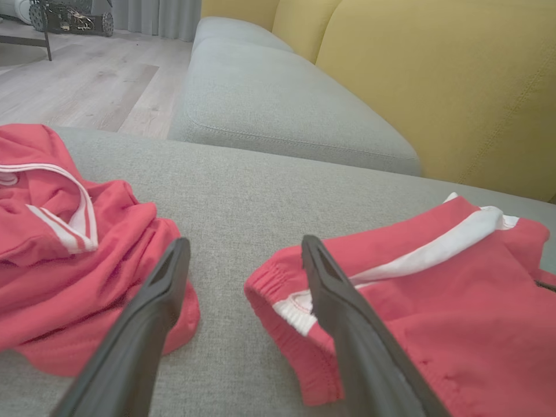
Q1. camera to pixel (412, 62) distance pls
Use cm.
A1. 82.2

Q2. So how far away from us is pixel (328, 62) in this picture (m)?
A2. 1.344

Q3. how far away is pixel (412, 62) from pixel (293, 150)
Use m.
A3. 0.505

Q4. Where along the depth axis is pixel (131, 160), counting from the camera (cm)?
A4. 29.4

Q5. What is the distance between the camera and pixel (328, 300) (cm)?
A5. 8.1

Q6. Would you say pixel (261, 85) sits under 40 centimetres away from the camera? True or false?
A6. False

